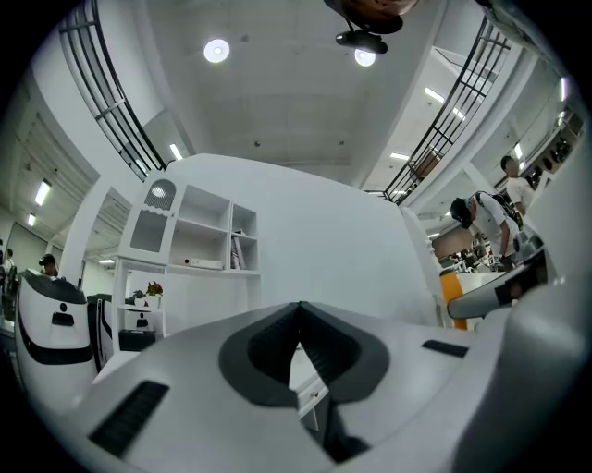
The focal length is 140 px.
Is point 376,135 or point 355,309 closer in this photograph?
point 355,309

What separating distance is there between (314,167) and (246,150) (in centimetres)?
257.8

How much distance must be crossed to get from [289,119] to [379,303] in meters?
4.915

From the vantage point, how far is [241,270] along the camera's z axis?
39.90 inches

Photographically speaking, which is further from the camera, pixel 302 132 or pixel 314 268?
pixel 302 132

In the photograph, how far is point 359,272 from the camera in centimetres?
146.2

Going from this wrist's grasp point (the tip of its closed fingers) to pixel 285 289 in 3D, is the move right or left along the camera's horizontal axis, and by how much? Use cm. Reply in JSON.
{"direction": "left", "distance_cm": 12.7}

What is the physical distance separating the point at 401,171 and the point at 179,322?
661.5cm

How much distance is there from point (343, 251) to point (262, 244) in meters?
0.929

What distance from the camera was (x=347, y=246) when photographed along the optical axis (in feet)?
5.220

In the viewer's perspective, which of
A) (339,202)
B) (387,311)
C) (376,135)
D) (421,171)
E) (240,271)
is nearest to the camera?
(240,271)

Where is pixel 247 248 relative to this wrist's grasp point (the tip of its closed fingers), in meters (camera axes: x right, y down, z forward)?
(-0.495, 0.072, 1.199)

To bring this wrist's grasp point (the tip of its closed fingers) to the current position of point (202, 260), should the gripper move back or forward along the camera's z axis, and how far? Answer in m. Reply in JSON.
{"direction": "forward", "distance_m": 0.685}

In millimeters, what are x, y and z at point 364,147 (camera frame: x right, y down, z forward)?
(2581, -3409, 4478)

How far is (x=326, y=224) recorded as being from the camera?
5.553ft

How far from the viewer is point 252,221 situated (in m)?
1.375

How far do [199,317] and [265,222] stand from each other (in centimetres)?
126.7

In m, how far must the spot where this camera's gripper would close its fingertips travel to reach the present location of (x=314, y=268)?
1.371

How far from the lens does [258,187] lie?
185.9 cm

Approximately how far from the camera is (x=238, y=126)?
11.014 ft

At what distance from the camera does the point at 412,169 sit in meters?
3.423

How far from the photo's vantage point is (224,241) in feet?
3.399

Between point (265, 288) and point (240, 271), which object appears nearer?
point (240, 271)

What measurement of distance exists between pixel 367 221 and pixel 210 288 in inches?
82.00

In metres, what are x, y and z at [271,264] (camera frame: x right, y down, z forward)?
(-0.270, 0.299, 1.422)

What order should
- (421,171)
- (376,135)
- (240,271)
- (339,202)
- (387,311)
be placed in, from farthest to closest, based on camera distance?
(376,135)
(421,171)
(339,202)
(387,311)
(240,271)

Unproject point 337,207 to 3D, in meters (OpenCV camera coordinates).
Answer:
(0.542, -0.394, 1.831)
